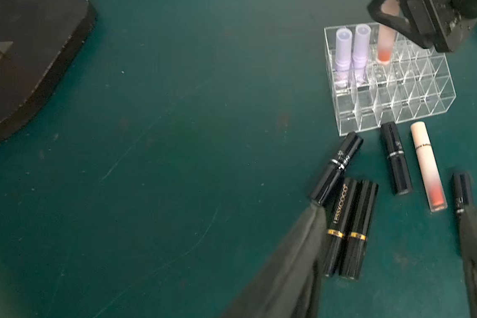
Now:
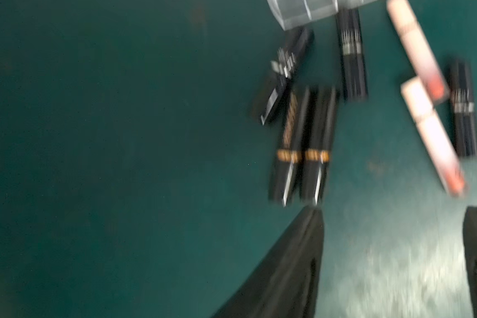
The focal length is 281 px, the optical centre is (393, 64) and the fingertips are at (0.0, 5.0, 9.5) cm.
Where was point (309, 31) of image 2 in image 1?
[360, 139]
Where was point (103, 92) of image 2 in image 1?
[208, 169]
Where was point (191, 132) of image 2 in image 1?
[263, 208]
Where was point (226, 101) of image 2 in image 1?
[293, 186]
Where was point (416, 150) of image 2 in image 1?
[434, 248]
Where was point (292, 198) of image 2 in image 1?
[334, 272]
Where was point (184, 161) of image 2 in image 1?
[253, 231]
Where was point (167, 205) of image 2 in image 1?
[231, 269]
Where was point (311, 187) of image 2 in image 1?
[350, 266]
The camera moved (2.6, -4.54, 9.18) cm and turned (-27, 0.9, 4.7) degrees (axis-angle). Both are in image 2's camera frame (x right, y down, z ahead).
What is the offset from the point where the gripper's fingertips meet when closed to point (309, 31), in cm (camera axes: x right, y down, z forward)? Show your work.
Same point in image 1: (360, 139)
Lens distortion: small
Corrected for the turn = (360, 139) rotated by (27, -0.9, -4.7) degrees = (357, 7)
Parallax in x = 357 - 309 = 48 px
Pixels from centre = 357 - 393 = -36 px
Depth = (focal length · move right - pixels from centre · move ahead) / parallax = (281 · 2.6 - (-36) · 9.18) / 48 = (730.6 - (-330.48)) / 48 = 1061.08 / 48 = 22.1 cm
Right of the camera = (x - centre x) · depth / focal length = (309 - 393) · 22.1 / 281 = -6.6 cm
Down from the camera = (y - centre y) · depth / focal length = (31 - 64) · 22.1 / 281 = -2.6 cm
From the fingertips = (right, down, depth) - fingertips = (-6.6, -2.6, 22.1) - (0.0, 5.0, 9.5) = (-6.6, -7.6, 12.6) cm
Between the fingers? no
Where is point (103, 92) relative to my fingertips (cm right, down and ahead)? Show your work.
Same point in image 1: (208, 169)
Lens distortion: small
Corrected for the turn = (208, 169) rotated by (27, -0.9, -4.7) degrees = (218, 46)
Parallax in x = 218 - 103 = 115 px
Pixels from centre = 218 - 393 = -175 px
Depth = (focal length · move right - pixels from centre · move ahead) / parallax = (281 · 2.6 - (-175) · 9.18) / 115 = (730.6 - (-1606.5)) / 115 = 2337.1 / 115 = 20.3 cm
Right of the camera = (x - centre x) · depth / focal length = (103 - 393) · 20.3 / 281 = -21.0 cm
Down from the camera = (y - centre y) · depth / focal length = (92 - 64) · 20.3 / 281 = 2.0 cm
From the fingertips = (right, down, depth) - fingertips = (-21.0, 2.0, 20.3) - (0.0, 5.0, 9.5) = (-21.0, -3.0, 10.8) cm
Between the fingers? no
